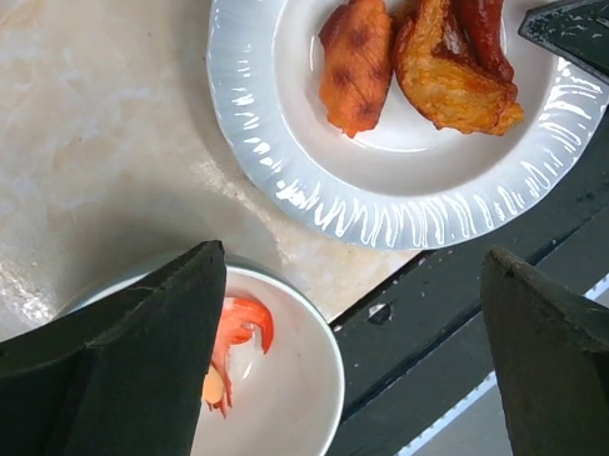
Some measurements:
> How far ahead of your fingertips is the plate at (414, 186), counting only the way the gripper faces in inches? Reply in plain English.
It's 4.7 inches.
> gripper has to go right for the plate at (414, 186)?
yes
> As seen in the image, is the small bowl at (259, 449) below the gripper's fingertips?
Yes.
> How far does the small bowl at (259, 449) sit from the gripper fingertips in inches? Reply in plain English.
approx 8.2 inches
